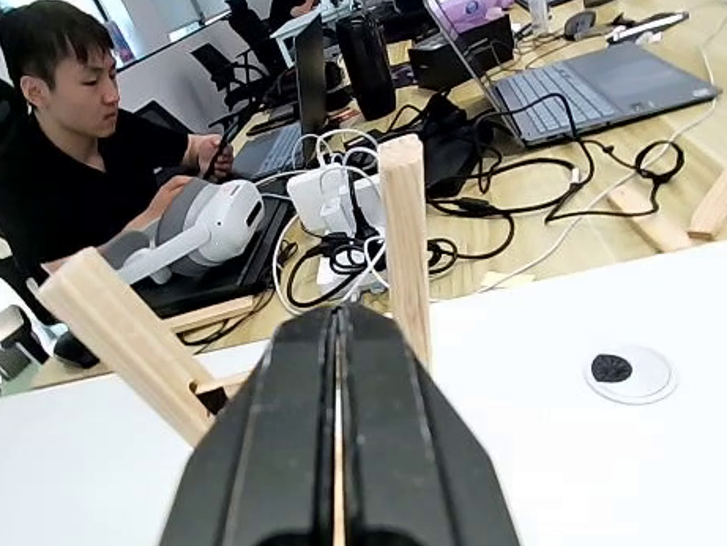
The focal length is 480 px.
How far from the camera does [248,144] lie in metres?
1.12

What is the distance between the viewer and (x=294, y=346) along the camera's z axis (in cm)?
7.8

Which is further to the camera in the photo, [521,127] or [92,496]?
[521,127]

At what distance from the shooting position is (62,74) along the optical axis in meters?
0.83

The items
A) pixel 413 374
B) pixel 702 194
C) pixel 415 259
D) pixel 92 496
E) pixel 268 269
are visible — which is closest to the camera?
pixel 413 374

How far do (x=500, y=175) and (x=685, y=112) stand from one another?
241 mm

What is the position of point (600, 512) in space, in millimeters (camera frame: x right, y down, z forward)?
(138, 140, 286)

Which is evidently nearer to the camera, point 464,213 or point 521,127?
point 464,213

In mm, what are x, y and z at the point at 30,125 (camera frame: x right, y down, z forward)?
(-632, -280, 884)

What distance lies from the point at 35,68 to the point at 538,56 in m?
0.95

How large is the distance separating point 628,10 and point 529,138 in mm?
640

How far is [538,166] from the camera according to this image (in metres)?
0.64

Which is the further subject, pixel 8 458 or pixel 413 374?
pixel 8 458

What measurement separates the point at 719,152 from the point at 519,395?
1.322 ft

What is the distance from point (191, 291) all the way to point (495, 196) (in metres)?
0.41

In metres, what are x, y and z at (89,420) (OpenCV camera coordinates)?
(-0.284, 0.153, 0.477)

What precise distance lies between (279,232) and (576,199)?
37.9 centimetres

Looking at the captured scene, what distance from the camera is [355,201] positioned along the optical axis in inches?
22.79

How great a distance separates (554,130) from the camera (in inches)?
26.94

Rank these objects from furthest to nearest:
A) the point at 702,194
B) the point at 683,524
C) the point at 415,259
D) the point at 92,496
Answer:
the point at 702,194, the point at 92,496, the point at 683,524, the point at 415,259

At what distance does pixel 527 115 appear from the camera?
0.75 meters

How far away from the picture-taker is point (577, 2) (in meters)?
1.26

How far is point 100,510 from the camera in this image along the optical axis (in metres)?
0.38
